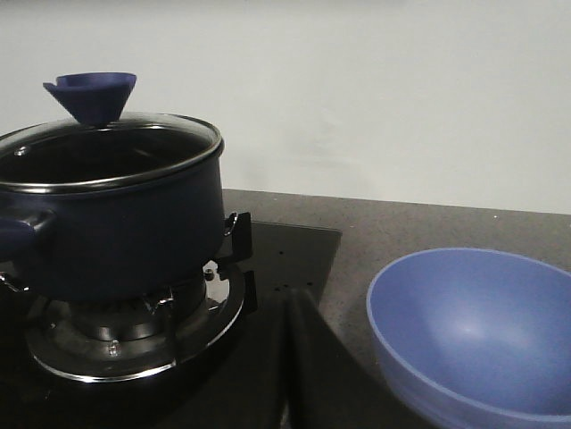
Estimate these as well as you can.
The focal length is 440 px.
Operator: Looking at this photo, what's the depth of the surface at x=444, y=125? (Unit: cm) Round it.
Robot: roughly 54 centimetres
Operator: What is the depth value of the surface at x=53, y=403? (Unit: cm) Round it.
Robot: roughly 29 centimetres
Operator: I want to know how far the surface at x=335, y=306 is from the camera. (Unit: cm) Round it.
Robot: roughly 39 centimetres
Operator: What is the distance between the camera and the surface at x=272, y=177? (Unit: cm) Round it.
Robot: roughly 61 centimetres
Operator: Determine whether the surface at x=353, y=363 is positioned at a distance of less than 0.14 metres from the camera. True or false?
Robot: true
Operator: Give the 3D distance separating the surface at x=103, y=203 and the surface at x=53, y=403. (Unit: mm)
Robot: roughly 145 millimetres
